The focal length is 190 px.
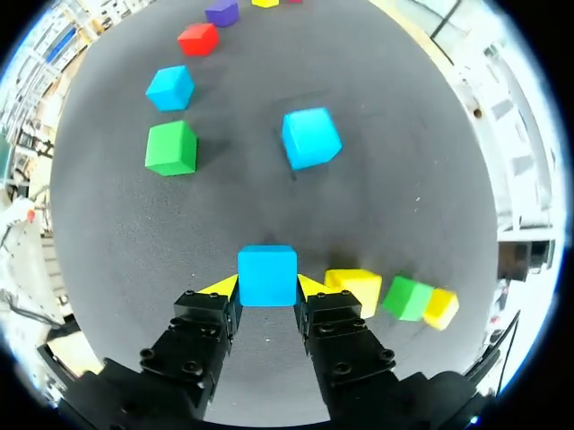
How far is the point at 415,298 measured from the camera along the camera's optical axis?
103mm

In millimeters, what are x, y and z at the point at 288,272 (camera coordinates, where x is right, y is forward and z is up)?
(7, 88, -31)

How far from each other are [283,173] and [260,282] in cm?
8.0

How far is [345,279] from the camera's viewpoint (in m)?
0.107

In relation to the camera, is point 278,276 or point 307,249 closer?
point 278,276

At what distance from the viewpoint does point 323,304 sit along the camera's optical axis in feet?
0.220

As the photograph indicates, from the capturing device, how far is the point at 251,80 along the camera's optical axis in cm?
14.3

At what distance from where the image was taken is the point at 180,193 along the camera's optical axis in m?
0.133

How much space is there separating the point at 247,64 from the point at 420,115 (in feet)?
0.639

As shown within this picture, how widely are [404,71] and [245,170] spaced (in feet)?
0.811

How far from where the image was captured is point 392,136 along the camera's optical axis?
0.471ft

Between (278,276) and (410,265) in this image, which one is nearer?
(278,276)

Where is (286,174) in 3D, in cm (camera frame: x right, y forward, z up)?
(0.9, 13.7, 2.5)

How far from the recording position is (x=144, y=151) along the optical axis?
13.5 cm

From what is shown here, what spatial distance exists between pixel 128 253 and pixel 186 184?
85mm

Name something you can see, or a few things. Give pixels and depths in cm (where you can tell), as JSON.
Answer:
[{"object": "light-blue cube", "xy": [267, 277], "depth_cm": 8.8}, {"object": "small green cube", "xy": [409, 297], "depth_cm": 10.6}, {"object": "black table", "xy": [269, 196], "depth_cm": 13.5}, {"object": "loose yellow cube", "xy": [354, 288]}]

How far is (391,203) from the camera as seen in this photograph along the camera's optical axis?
13.9cm
